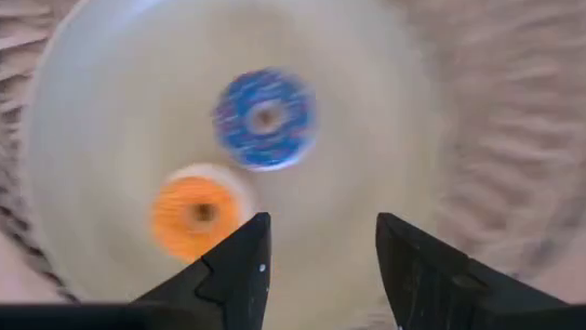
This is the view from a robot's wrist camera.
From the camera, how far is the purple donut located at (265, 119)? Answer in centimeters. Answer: Its depth is about 17.1 cm.
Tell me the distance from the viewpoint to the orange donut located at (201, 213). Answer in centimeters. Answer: That's 17.4 cm.
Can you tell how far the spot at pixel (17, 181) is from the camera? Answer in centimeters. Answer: The spot at pixel (17, 181) sits about 20.3 cm away.
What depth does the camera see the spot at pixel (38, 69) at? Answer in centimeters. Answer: The depth is 17.5 cm.
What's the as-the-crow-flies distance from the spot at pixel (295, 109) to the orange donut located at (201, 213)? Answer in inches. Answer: I'd say 2.7 in.
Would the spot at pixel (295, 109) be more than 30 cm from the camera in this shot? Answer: No
